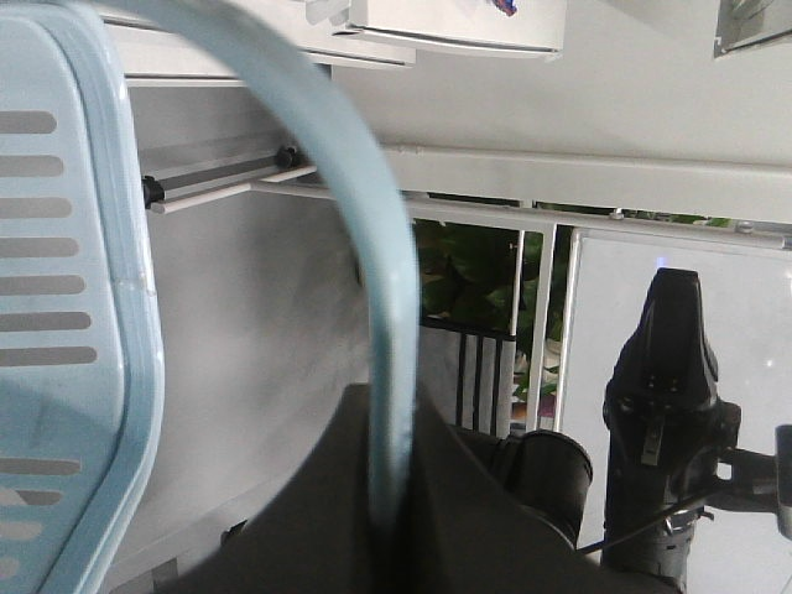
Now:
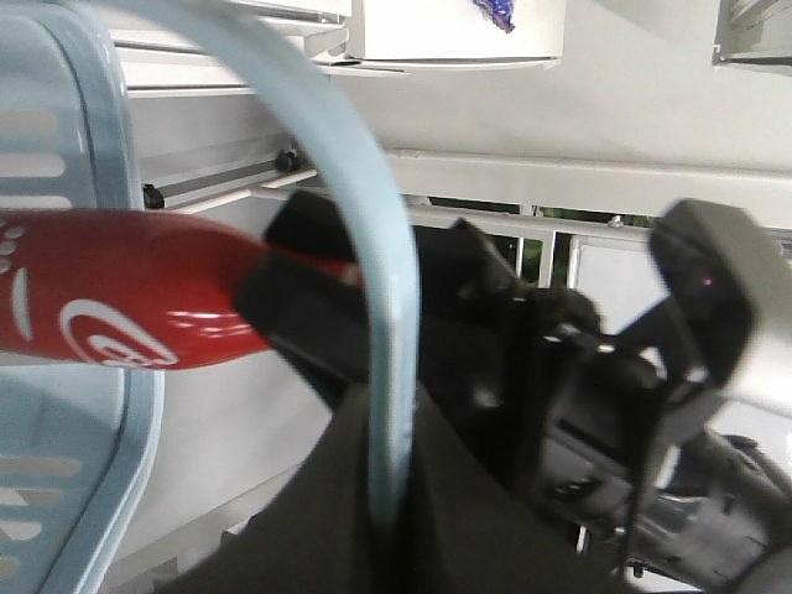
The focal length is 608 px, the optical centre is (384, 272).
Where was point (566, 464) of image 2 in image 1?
moved
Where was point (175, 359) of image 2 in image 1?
moved
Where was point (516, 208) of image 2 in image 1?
[516, 203]
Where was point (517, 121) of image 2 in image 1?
[518, 116]
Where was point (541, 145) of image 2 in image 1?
[542, 140]
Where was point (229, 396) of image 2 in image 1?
[228, 392]
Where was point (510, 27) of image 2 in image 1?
[512, 10]
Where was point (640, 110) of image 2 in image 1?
[641, 105]
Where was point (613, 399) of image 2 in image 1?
moved
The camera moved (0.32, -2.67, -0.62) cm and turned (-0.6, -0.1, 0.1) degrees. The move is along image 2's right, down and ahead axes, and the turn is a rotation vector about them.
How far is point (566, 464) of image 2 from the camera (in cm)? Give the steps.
In image 1: it moved, so can't triangulate
Depth by eye ≈ 20.9 cm
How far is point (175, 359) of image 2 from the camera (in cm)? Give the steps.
In image 1: it moved, so can't triangulate
Depth by eye ≈ 18.6 cm
